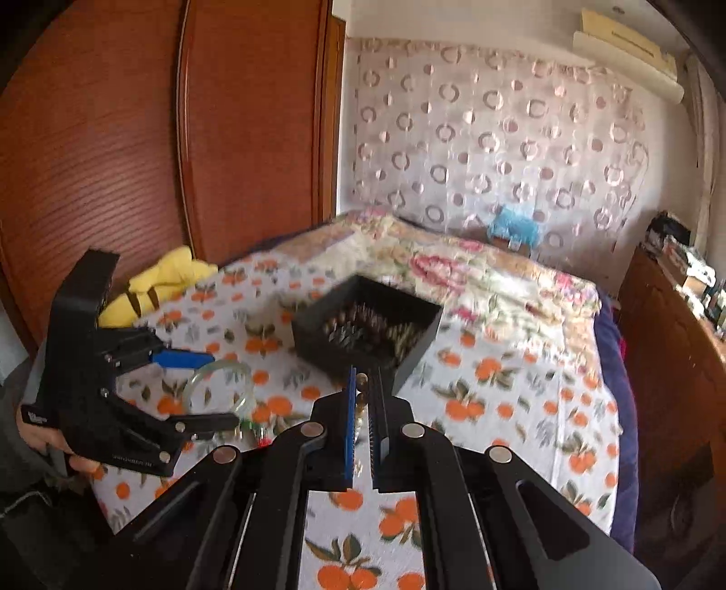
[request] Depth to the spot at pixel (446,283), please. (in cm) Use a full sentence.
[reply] The picture puts the spot at pixel (446,283) at a depth of 104 cm.
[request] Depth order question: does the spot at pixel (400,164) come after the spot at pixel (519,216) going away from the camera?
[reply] Yes.
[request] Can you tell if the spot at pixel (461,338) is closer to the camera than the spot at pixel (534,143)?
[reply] Yes.
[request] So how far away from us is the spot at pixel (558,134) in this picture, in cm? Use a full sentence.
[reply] The spot at pixel (558,134) has a depth from the camera of 125 cm.
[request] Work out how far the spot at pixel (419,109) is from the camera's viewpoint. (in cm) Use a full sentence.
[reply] In camera coordinates, the spot at pixel (419,109) has a depth of 166 cm.
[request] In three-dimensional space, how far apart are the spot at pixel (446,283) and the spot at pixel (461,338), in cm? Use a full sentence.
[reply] The Euclidean distance from the spot at pixel (446,283) to the spot at pixel (461,338) measures 72 cm.
